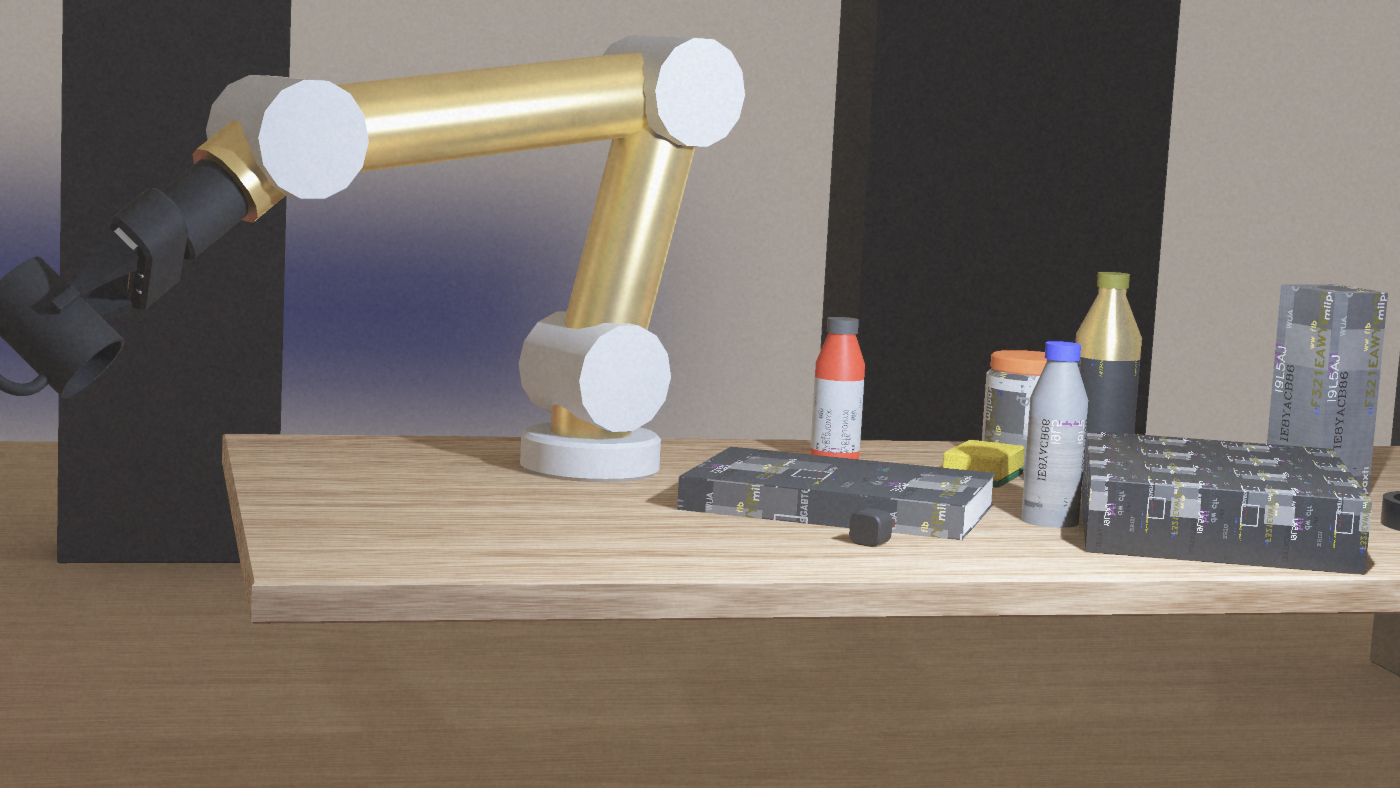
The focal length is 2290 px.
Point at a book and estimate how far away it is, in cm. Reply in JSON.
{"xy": [837, 491], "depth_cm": 191.0}
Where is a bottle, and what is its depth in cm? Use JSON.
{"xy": [1056, 441], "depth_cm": 194.3}
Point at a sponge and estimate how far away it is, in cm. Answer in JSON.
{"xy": [987, 459], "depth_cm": 212.5}
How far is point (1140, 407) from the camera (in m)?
5.119
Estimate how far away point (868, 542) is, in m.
1.837
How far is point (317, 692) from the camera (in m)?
3.938
